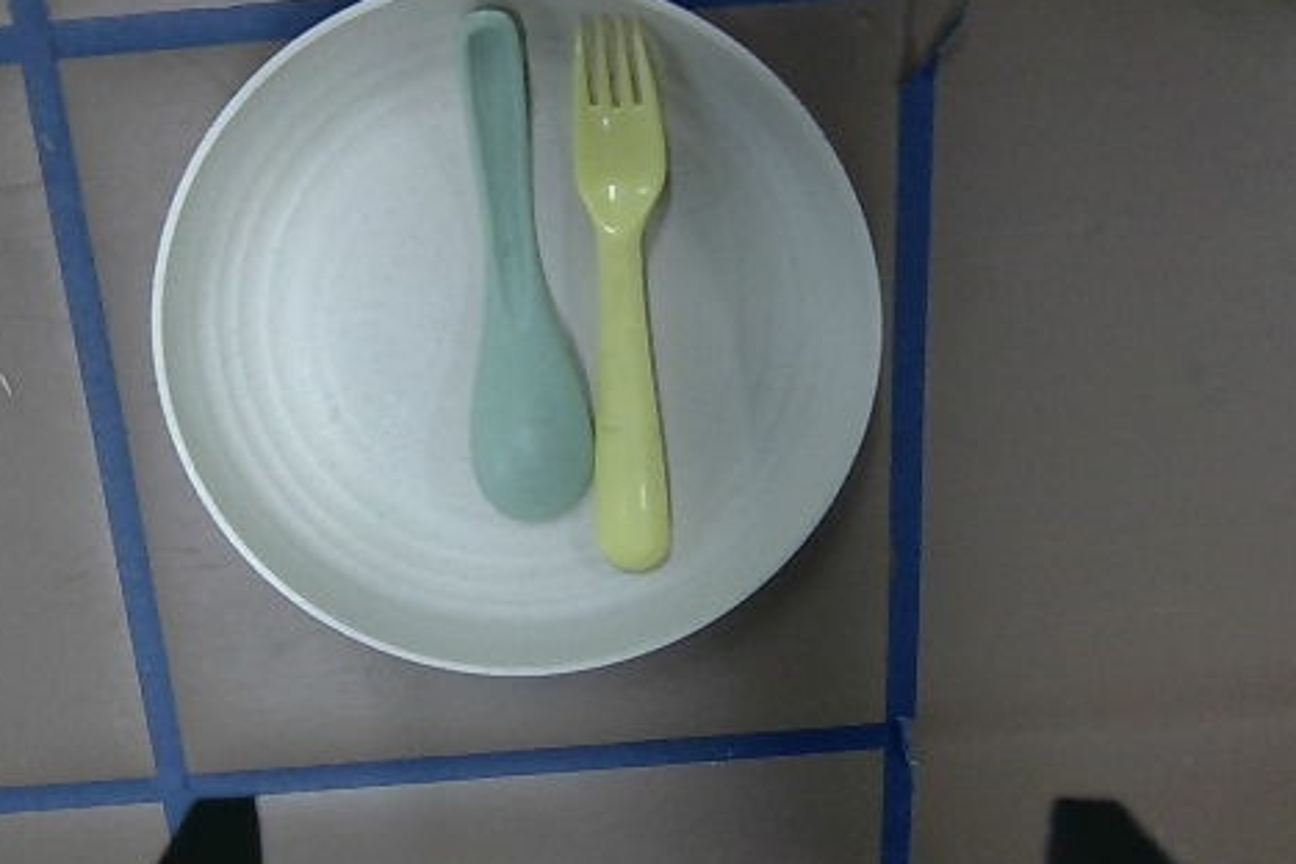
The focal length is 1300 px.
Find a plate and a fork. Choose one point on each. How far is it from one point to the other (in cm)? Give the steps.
Plate: at (319, 267), depth: about 37.3 cm
Fork: at (618, 128), depth: about 35.6 cm
Gap in the image plane: about 9.2 cm
Depth gap = 37.3 - 35.6 = 1.7 cm
Straight-line distance = sqrt(gap in the image plane^2 + depth gap^2) = sqrt(9.2^2 + 1.7^2) = 9.4 cm
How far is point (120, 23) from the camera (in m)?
0.35
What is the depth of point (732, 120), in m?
0.37
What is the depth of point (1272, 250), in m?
0.38
